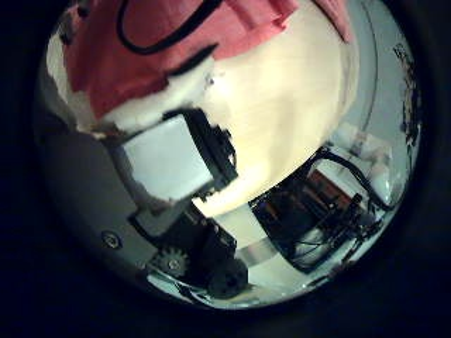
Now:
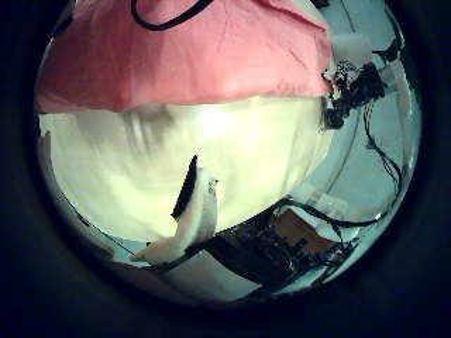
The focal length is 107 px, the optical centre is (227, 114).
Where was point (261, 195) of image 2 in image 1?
[315, 116]
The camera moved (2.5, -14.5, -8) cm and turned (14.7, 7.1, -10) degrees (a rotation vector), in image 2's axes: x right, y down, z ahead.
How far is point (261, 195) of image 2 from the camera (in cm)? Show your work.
In image 1: (315, 116)
Lens distortion: too large to triangulate
Depth by eye ≈ 22.1 cm
